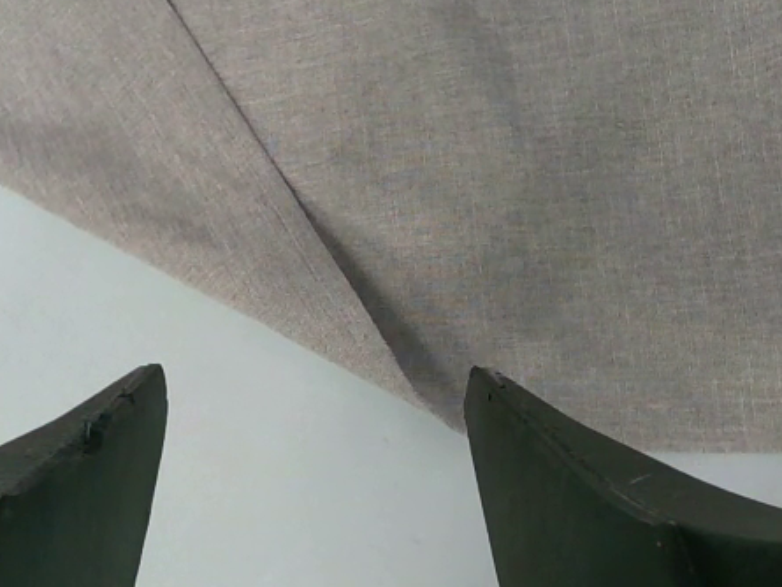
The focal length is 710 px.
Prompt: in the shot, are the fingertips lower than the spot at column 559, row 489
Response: Nope.

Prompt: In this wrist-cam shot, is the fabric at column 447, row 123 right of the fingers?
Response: Yep.

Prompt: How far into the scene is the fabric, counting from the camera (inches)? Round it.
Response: 11

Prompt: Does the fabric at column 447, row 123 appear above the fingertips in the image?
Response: Yep.

